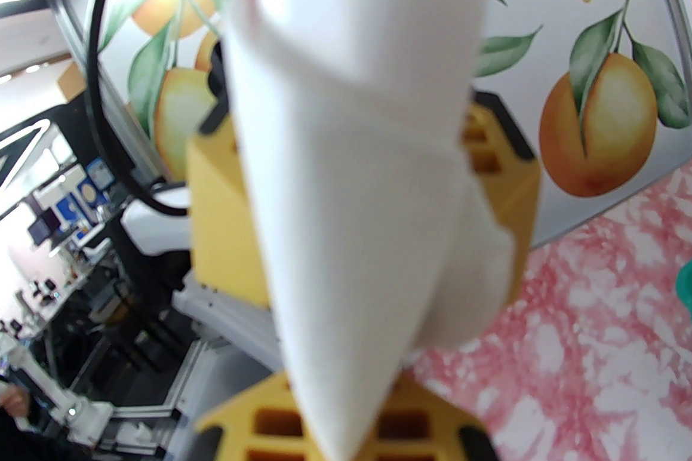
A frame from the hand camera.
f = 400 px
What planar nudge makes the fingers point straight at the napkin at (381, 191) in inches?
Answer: Right: 0.1 inches, up: 2.5 inches
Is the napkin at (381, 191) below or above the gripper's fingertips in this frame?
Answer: Above
